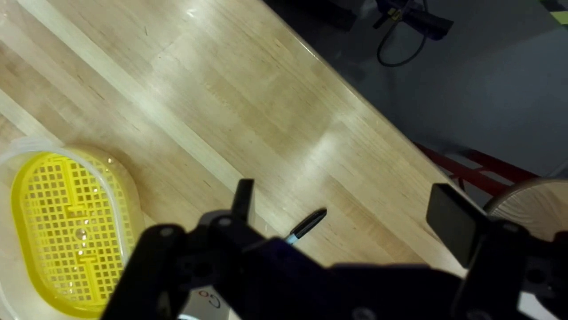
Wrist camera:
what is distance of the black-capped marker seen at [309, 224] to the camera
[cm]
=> 42.4 centimetres
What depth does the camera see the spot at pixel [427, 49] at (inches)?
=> 52.5 inches
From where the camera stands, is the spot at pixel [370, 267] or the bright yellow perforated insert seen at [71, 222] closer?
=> the spot at pixel [370, 267]
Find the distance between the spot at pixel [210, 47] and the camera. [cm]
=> 40.3 centimetres
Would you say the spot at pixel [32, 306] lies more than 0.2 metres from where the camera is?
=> yep
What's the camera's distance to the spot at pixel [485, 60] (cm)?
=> 133.4 centimetres
